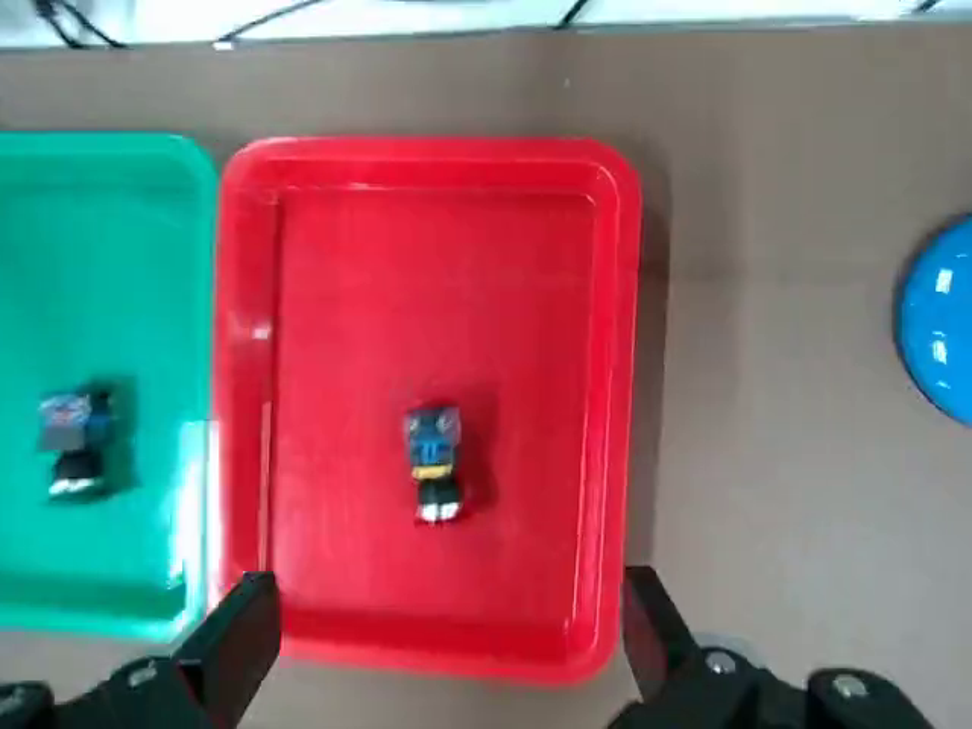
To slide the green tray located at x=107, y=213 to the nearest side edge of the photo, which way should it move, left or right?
left
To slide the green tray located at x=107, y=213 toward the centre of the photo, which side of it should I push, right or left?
left
